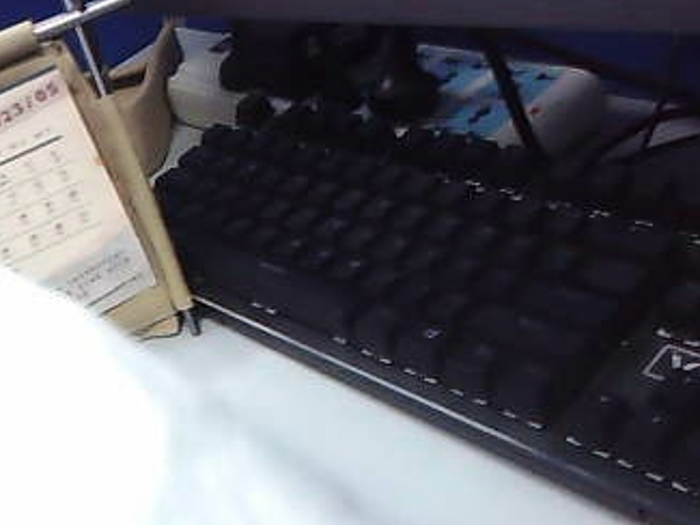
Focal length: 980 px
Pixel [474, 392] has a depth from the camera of 366 millimeters.
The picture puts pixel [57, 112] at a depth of 441 millimeters.
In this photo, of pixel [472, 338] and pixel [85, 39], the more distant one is pixel [85, 39].
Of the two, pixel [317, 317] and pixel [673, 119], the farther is pixel [673, 119].
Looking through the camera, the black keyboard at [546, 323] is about 372 millimeters away.
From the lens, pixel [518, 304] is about 386 millimeters away.
